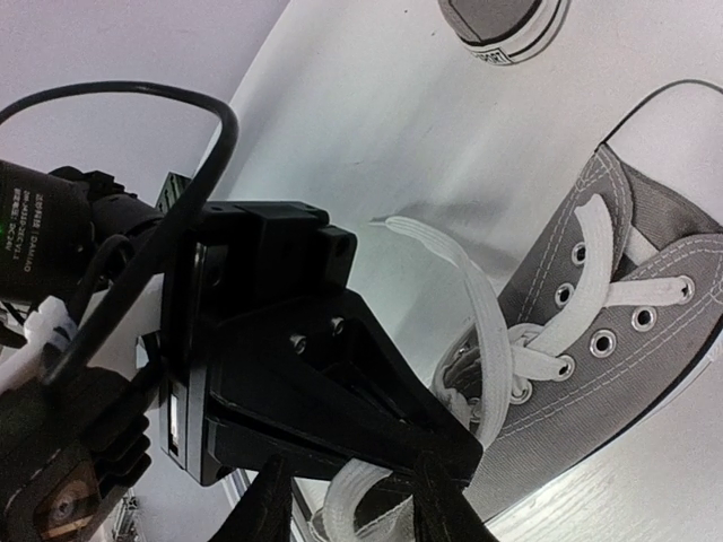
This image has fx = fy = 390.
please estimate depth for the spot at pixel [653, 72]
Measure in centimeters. The spot at pixel [653, 72] sits about 13.7 centimeters away.
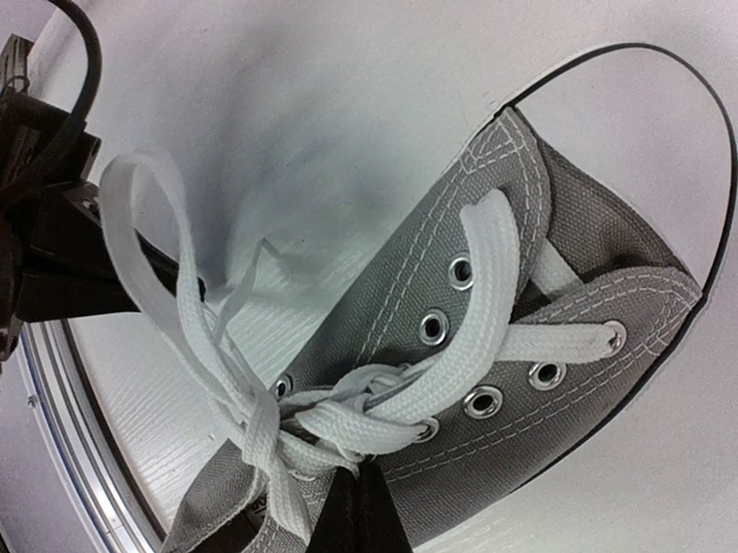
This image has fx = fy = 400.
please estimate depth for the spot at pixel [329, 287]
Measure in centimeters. The spot at pixel [329, 287] sits about 15.4 centimeters away.
